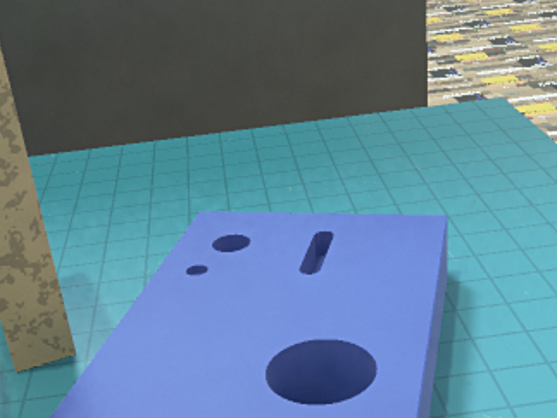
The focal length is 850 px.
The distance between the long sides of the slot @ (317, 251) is 0.8 centimetres.
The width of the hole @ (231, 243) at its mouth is 1.6 centimetres.
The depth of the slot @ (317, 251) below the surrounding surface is 1.1 centimetres.
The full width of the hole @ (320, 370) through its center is 3.5 centimetres.
